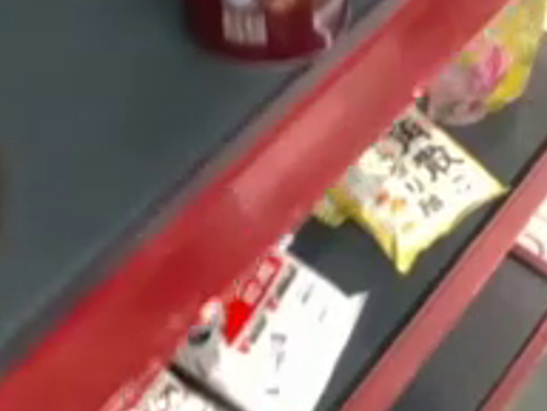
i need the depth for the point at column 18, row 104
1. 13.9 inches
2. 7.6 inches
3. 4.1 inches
1.
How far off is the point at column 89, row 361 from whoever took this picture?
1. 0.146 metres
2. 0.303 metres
2.
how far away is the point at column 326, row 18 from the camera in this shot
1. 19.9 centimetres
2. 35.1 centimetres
2.
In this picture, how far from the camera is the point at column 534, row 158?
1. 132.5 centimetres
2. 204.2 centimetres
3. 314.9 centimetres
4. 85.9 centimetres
4.
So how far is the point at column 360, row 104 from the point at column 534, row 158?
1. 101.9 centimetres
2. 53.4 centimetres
2.
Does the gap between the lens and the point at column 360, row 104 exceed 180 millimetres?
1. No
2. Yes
2.
